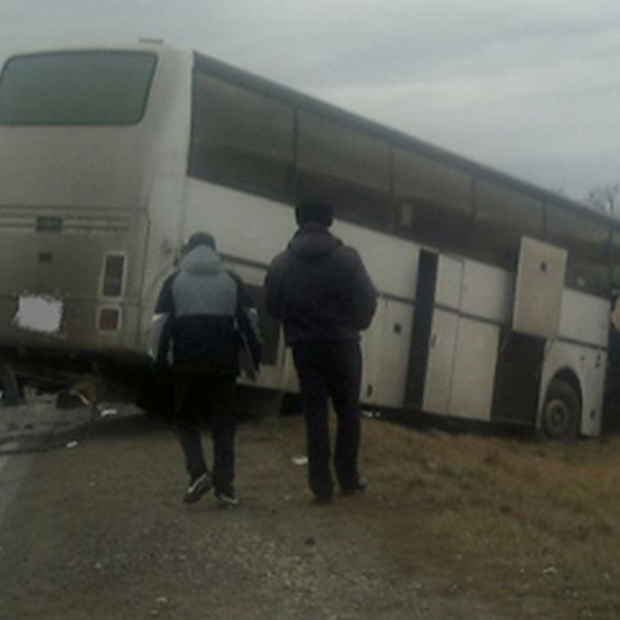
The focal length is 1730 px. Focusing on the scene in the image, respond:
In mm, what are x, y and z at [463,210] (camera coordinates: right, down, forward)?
(1675, -1088, 18840)

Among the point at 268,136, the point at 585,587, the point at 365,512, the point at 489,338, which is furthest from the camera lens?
the point at 489,338

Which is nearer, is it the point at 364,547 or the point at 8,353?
the point at 364,547

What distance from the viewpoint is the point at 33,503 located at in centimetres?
1199

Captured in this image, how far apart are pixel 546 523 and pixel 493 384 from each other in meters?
9.27

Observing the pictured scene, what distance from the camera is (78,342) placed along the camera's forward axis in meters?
15.2

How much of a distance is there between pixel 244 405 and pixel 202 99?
3389mm

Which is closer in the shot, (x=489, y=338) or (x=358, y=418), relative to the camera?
(x=358, y=418)

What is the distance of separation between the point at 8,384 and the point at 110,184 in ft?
9.33

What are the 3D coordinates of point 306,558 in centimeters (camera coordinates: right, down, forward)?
(-2, 129, 905)

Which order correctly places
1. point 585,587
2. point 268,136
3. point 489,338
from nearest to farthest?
point 585,587
point 268,136
point 489,338

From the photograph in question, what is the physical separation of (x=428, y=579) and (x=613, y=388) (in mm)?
15158

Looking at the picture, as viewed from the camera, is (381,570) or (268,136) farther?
(268,136)

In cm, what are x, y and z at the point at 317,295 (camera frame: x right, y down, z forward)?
(4, -9, 1066)

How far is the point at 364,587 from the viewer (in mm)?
8281

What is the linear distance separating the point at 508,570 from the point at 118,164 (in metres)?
7.17

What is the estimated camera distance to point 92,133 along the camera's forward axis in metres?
15.2

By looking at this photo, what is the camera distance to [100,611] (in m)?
7.98

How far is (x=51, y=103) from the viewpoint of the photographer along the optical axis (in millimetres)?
15553

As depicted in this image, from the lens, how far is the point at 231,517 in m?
10.5

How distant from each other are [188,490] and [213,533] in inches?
47.7

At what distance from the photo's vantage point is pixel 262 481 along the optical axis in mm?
12195

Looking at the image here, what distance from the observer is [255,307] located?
15.9 meters
